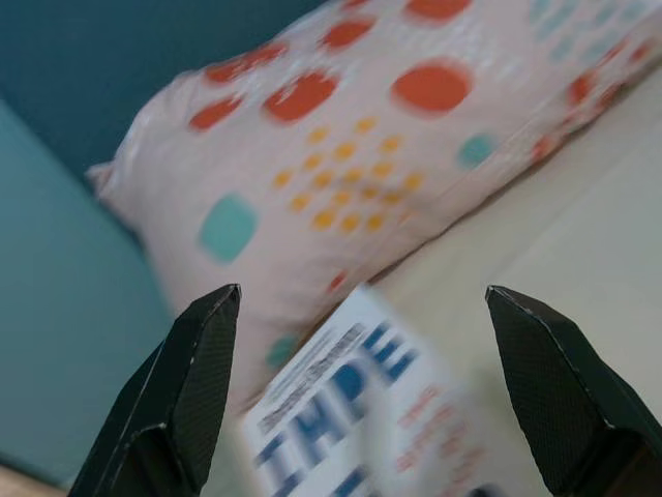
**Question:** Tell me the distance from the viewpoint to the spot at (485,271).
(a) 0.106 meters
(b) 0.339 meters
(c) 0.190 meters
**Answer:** b

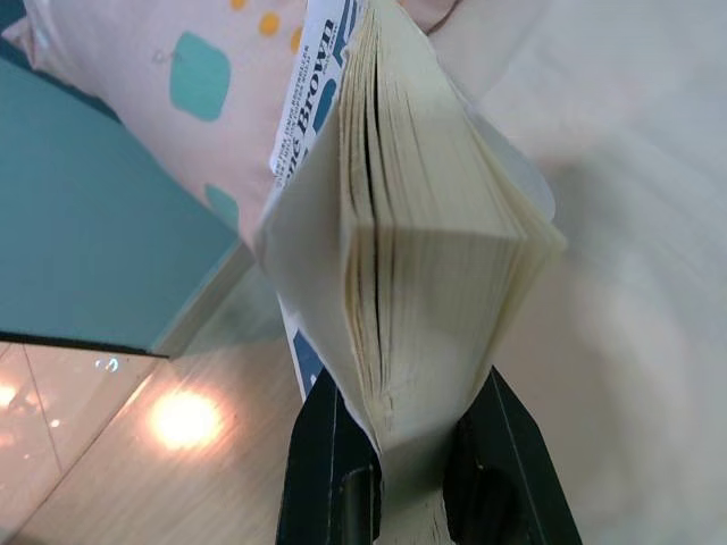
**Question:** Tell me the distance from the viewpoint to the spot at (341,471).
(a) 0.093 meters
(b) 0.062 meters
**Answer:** b

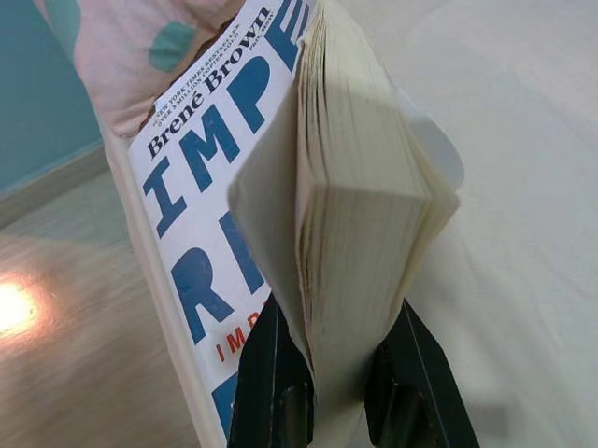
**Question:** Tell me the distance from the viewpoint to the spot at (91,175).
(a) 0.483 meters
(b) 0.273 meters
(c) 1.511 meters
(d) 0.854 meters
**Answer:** d

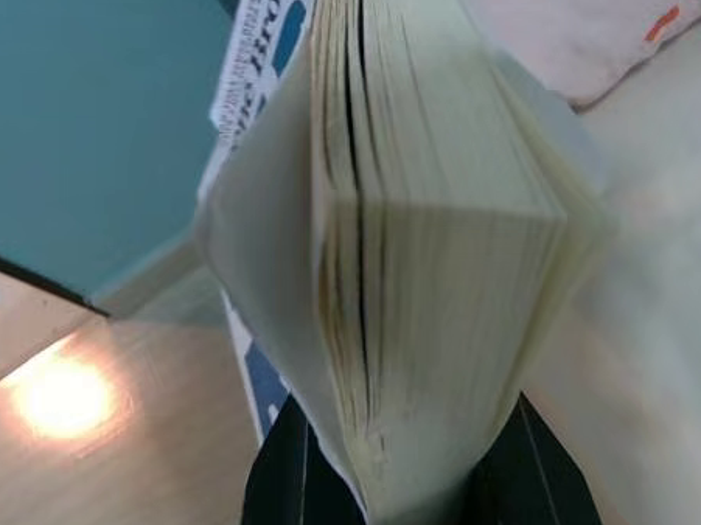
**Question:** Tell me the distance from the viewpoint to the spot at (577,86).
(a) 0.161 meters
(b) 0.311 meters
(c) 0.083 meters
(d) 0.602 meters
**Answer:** b

